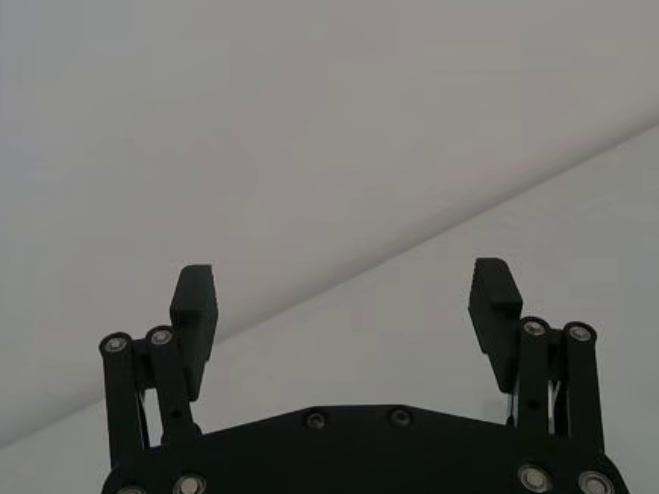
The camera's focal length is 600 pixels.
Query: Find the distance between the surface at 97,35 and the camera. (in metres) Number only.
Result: 0.279
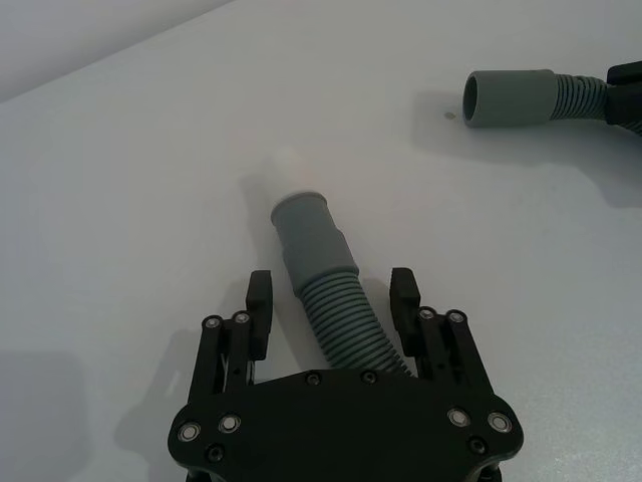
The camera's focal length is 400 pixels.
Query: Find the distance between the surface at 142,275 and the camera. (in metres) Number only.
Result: 0.136
